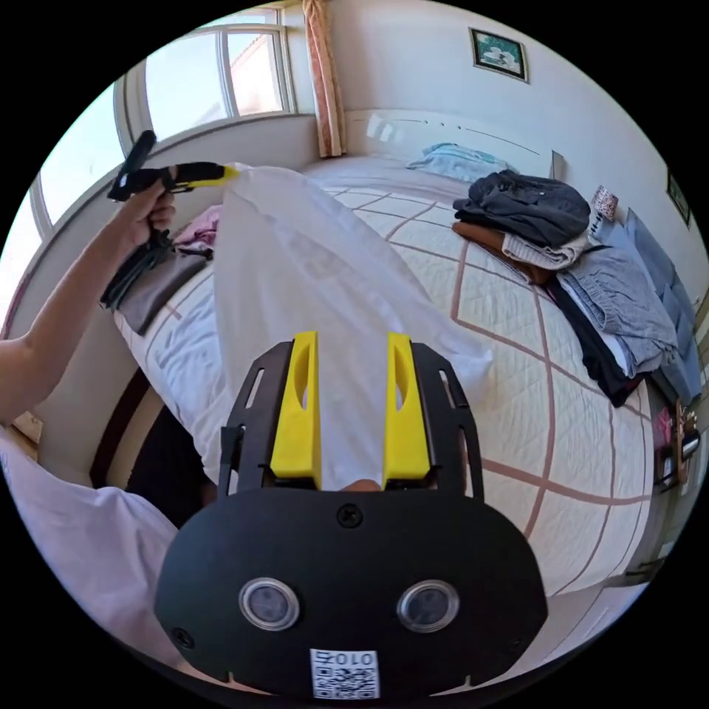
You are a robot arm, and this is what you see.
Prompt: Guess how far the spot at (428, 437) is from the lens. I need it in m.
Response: 0.068 meters.

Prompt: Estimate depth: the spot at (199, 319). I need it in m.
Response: 0.321 meters.

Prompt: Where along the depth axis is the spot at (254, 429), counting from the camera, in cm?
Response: 6.9 centimeters.

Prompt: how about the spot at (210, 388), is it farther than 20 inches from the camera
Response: No.

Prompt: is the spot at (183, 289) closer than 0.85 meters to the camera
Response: Yes.

